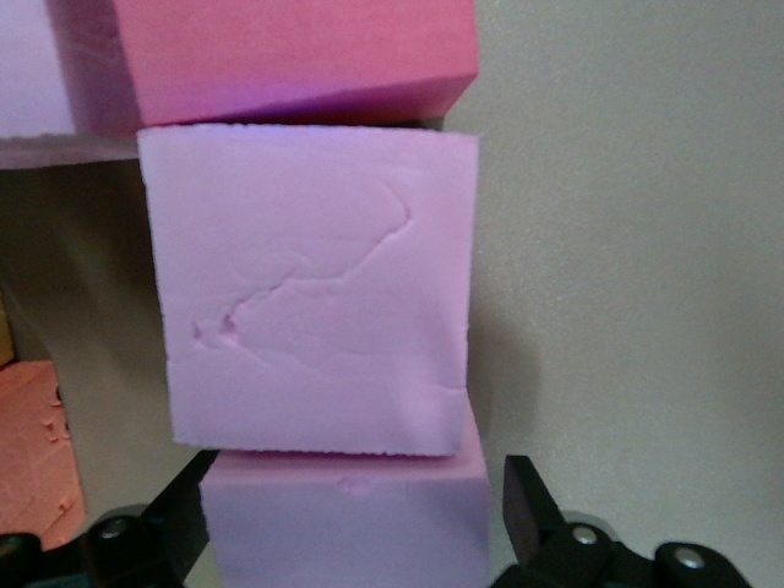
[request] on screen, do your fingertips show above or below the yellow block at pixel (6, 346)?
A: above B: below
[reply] B
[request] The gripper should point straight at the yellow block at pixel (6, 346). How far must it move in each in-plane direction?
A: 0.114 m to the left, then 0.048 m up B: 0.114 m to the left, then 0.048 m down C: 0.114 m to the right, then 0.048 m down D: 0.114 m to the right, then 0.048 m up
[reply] A
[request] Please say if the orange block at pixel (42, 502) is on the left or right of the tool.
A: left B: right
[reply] A
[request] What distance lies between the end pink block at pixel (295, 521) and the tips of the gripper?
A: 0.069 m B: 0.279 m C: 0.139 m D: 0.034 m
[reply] A
